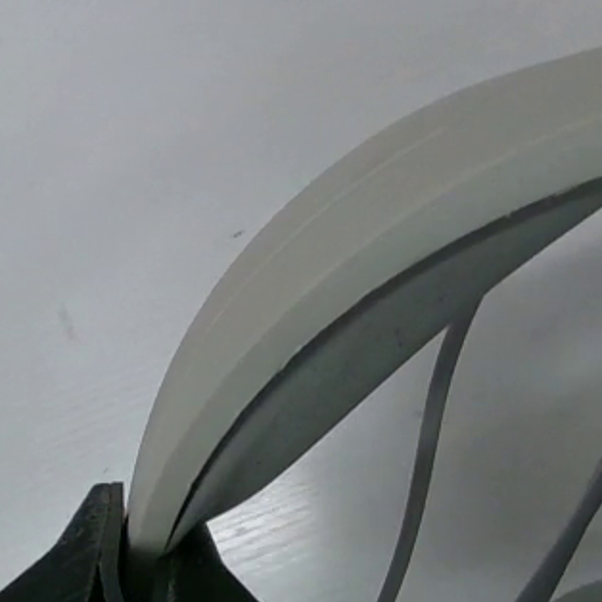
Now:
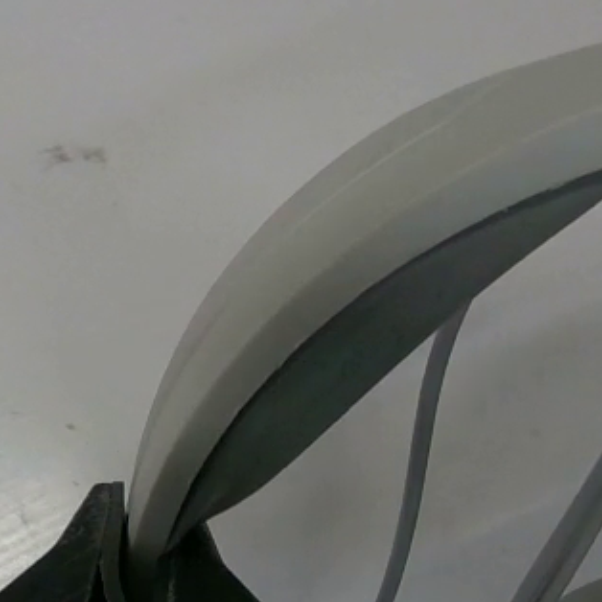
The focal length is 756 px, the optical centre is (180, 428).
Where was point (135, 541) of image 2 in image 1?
on the gripper
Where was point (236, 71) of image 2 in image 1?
[594, 28]
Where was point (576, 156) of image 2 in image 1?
moved
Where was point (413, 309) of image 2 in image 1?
on the gripper
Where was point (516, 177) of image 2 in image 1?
moved
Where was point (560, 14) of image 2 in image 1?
out of view
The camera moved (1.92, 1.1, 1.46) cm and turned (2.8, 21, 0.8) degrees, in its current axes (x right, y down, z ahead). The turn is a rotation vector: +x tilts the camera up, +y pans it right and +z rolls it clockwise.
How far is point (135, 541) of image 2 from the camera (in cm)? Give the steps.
In image 1: it moves with the camera, so can't triangulate
Depth ~ 11.4 cm
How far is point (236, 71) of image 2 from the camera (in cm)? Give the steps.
In image 1: (594, 28)
Lens distortion: too large to triangulate
Depth ~ 32.7 cm
